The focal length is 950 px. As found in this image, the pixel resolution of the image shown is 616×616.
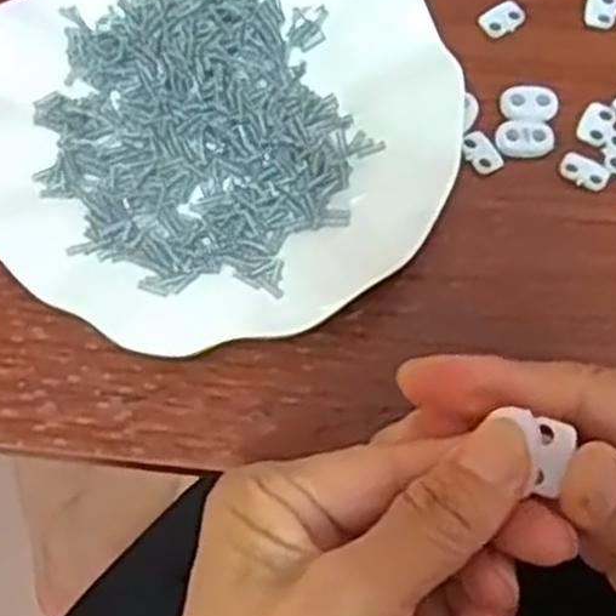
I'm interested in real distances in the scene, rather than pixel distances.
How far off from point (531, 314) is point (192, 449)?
0.134 metres

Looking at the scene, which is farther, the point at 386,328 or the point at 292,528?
the point at 386,328

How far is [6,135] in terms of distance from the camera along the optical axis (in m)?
0.359

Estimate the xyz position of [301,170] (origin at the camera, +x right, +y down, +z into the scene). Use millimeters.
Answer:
(-3, -52, 360)

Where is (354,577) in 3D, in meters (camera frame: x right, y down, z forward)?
(0.010, 0.057, 0.203)

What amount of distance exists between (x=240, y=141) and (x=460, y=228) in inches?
3.57

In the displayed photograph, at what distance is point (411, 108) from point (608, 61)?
91 mm

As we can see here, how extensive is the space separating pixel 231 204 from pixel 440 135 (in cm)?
8.3

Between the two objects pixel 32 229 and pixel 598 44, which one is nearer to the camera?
pixel 32 229

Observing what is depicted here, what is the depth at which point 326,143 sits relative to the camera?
0.370m

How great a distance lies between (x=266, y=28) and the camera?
386 millimetres

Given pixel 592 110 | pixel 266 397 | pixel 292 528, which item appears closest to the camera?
pixel 292 528

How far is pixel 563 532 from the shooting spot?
22.5 centimetres

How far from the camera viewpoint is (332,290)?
0.338m

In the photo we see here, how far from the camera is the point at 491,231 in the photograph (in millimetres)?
366

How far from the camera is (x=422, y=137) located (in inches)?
14.15

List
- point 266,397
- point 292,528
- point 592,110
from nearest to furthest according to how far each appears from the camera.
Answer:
1. point 292,528
2. point 266,397
3. point 592,110

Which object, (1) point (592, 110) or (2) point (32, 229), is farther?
(1) point (592, 110)

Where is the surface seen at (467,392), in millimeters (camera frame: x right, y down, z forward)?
(41, 22, 249)

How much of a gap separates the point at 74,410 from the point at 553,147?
0.682 ft

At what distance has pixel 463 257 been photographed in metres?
0.362

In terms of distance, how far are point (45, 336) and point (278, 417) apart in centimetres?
9.1

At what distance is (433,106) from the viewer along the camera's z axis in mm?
362
